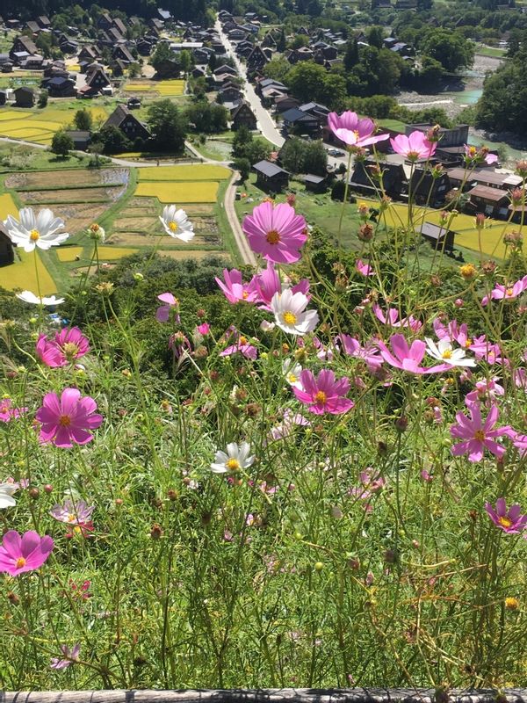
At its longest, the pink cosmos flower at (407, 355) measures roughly 3.1 inches.
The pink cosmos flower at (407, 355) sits 45.8 inches from the camera.
